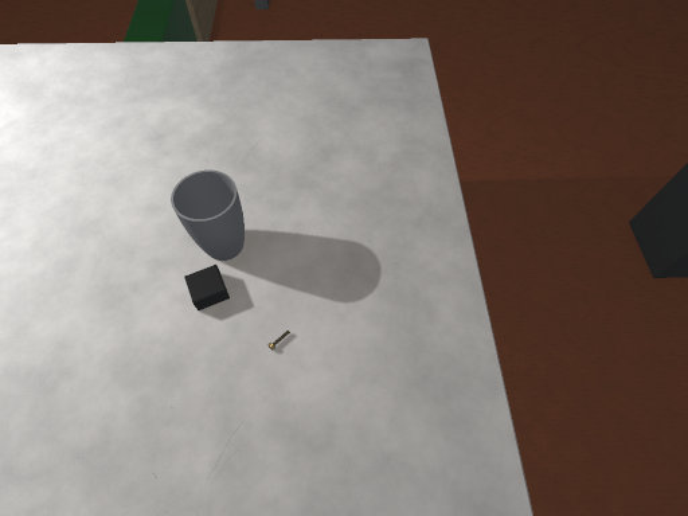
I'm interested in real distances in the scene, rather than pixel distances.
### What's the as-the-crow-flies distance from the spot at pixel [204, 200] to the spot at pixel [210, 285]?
Approximately 9.1 cm

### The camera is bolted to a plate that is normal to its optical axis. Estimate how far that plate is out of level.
Approximately 30 degrees

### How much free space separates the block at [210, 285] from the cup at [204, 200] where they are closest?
Approximately 1.1 cm

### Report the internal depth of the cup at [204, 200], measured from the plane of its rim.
Approximately 8.7 cm

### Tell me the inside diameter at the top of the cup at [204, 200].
Approximately 5.7 cm

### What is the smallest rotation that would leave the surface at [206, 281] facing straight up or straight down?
Approximately 0 degrees

